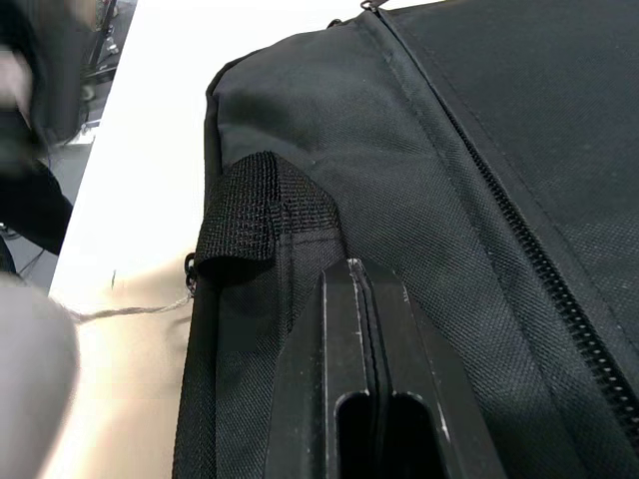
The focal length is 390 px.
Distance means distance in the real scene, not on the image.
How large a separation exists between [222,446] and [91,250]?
169mm

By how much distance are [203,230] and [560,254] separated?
0.098 m

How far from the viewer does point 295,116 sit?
0.158m

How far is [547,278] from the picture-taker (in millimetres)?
84

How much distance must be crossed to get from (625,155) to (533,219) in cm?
4.1

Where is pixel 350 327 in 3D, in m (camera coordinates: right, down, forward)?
(0.006, 0.015, 0.066)

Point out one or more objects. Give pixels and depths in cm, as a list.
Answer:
- laptop bag (478, 150): 11.3 cm

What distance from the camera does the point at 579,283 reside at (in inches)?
3.25

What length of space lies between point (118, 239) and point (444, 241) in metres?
0.187

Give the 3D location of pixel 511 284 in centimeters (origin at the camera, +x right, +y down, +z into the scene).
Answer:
(4.3, 1.0, 8.6)

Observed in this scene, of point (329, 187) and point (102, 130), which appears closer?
point (329, 187)

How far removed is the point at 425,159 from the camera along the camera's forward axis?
0.398 feet

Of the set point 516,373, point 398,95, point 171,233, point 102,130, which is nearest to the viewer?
point 516,373

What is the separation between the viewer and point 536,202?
9.9 centimetres

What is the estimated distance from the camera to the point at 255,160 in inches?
5.23

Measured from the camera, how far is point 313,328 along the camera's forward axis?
0.068m

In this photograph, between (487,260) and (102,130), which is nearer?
(487,260)

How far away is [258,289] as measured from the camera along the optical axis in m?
0.112
